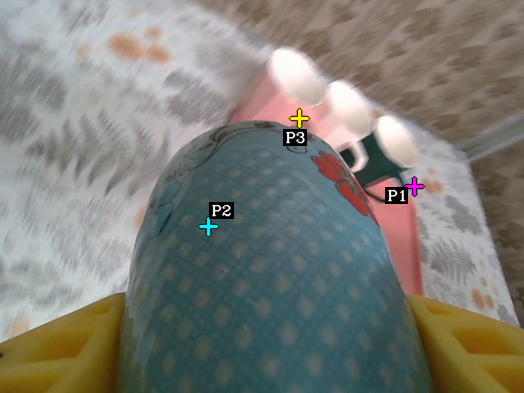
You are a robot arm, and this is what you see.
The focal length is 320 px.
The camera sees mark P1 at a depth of 25.4 inches.
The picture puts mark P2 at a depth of 2.8 inches.
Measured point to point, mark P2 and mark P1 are 25.8 inches apart.
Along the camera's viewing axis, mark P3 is 15.1 inches out.
